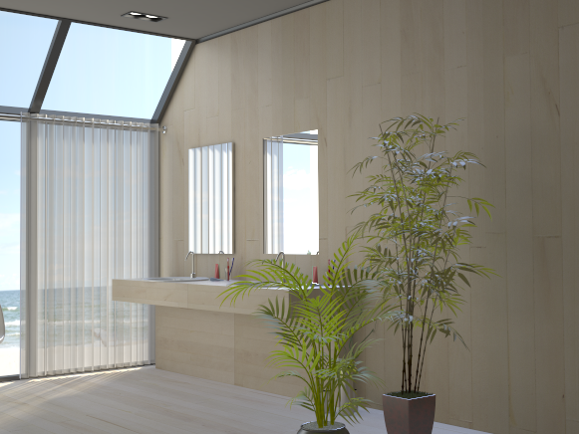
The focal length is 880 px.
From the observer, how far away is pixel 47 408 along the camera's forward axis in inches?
231

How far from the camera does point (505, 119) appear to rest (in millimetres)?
4782

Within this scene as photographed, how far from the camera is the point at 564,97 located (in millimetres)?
4476

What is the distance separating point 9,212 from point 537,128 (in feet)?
45.7

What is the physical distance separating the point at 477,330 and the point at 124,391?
280cm

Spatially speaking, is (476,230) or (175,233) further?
(175,233)

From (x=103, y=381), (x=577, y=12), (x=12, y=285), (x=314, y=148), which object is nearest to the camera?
(x=577, y=12)

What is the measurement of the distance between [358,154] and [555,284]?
5.69ft

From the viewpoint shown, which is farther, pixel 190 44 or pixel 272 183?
pixel 190 44

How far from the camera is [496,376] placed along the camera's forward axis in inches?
190

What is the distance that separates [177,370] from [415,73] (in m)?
3.36

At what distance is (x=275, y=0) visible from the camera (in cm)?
615

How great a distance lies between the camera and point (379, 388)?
18.3 ft

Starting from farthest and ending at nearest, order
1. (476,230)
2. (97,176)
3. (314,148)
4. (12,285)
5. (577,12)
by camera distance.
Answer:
(12,285) > (97,176) > (314,148) > (476,230) > (577,12)

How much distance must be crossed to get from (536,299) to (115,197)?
4062 mm

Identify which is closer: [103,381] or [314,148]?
[314,148]

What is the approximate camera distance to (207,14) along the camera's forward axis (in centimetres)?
655

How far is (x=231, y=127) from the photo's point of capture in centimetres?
696

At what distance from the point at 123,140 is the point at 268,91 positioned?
5.25ft

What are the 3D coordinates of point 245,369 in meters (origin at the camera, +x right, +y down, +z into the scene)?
(-0.32, 1.12, 6.53)

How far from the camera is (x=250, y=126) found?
675 cm

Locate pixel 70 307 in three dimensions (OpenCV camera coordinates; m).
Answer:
(-1.75, 0.72, 7.24)

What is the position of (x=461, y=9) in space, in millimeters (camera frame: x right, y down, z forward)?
(999, -1206, 5048)
